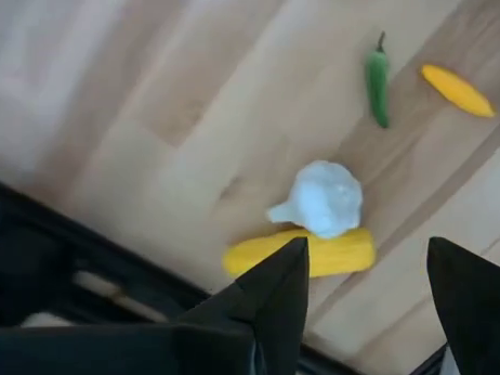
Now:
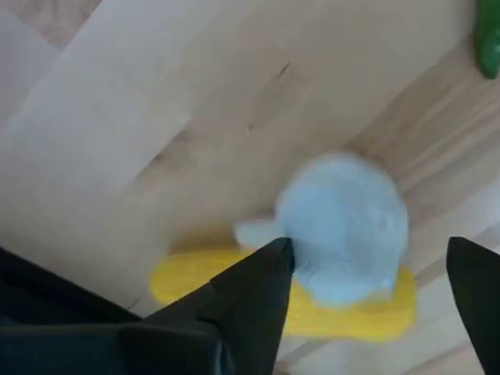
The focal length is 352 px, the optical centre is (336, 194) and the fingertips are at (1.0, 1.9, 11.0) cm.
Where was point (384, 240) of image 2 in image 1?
[348, 199]
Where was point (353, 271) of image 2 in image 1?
[332, 219]
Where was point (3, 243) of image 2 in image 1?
[143, 253]
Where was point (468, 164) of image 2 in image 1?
[390, 173]
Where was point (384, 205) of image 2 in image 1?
[345, 182]
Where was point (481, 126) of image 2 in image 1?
[389, 153]
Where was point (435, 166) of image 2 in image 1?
[375, 174]
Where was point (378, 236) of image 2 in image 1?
[344, 198]
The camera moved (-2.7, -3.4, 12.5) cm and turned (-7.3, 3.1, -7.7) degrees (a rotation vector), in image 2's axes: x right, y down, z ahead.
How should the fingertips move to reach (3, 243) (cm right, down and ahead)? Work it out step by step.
Match in image 1: (143, 253)
Lens distortion: small
Without the rotation = (143, 253) rotated by (7.3, -3.1, 7.7) degrees = (116, 181)
Shift in x = 116 - 3 = 113 px
Pixels from centre = 116 - 336 = -220 px
Depth = (focal length * move right - pixels from centre * move ahead) / shift = (352 * (-2.7) - (-220) * 12.5) / 113 = (-950.4 - (-2750)) / 113 = 1799.6 / 113 = 15.9 cm
Right of the camera ≈ -15.3 cm
Down from the camera ≈ 2.2 cm
From the fingertips = (right, down, depth) - fingertips = (-15.3, 2.2, 15.9) - (1.0, 1.9, 11.0) = (-16.3, 0.3, 4.9) cm
Between the fingers? no
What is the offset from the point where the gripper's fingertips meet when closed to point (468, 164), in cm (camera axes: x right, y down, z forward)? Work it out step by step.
Match in image 1: (390, 173)
Lens distortion: small
Without the rotation = (390, 173) rotated by (7.3, -3.1, 7.7) degrees = (377, 134)
Shift in x = 377 - 468 = -91 px
Pixels from centre = 377 - 336 = 41 px
Depth = (focal length * move right - pixels from centre * move ahead) / shift = (352 * (-2.7) - 41 * 12.5) / (-91) = (-950.4 - 512.5) / (-91) = -1462.9 / (-91) = 16.1 cm
Right of the camera = (x - centre x) * depth / focal length = (468 - 336) * 16.1 / 352 = 6.0 cm
Down from the camera = (y - centre y) * depth / focal length = (164 - 194) * 16.1 / 352 = -1.4 cm
From the fingertips = (right, down, depth) - fingertips = (6.0, -1.4, 16.1) - (1.0, 1.9, 11.0) = (5.0, -3.3, 5.1) cm
Between the fingers? no
